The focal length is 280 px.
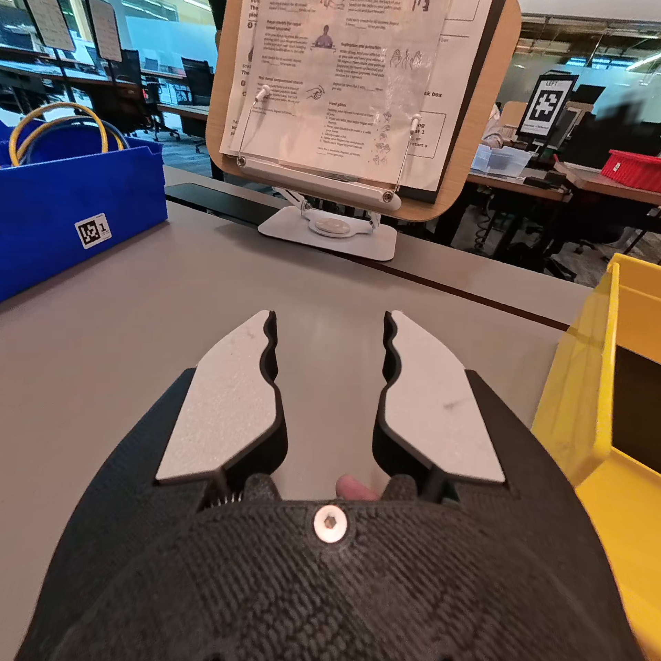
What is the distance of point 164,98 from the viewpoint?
187.16 inches

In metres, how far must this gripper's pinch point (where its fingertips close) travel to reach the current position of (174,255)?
0.309

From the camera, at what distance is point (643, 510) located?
0.594ft

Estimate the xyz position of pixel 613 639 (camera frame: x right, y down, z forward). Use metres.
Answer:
(0.042, 0.046, 0.041)

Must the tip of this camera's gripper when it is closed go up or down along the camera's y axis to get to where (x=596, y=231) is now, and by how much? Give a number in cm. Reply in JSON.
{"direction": "up", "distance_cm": 56.8}

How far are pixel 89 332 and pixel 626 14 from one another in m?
7.942

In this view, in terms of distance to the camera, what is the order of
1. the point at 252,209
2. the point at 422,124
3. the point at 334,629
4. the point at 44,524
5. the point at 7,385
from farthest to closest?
1. the point at 252,209
2. the point at 422,124
3. the point at 7,385
4. the point at 44,524
5. the point at 334,629

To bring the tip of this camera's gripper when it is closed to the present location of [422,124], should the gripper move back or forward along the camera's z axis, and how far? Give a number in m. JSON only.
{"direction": "forward", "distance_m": 0.168}

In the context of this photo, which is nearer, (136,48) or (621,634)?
(621,634)

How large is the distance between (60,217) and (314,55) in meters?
0.332

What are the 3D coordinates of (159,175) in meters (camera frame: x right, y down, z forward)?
(-0.242, -0.220, 0.393)

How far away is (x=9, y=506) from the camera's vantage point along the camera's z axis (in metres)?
0.143

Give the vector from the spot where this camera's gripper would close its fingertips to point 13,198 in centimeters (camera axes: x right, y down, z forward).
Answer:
(-27.1, -10.5, 9.2)

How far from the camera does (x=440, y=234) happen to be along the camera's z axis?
6.076 feet

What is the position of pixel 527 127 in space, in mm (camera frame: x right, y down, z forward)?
(1325, -1367, 1864)

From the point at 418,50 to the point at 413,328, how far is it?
0.364m

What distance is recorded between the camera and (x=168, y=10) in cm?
458.0

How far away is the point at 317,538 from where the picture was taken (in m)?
0.048

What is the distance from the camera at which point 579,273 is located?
7.959ft

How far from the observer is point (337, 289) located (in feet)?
1.141

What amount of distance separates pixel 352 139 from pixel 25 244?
34.8 centimetres

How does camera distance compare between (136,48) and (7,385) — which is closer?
(7,385)

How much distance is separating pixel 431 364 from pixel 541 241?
198.6 centimetres

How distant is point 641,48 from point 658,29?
0.224 m

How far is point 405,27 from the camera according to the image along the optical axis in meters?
0.301

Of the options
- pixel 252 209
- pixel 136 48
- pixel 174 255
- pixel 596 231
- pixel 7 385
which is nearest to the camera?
pixel 7 385

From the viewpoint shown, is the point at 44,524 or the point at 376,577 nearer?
the point at 376,577
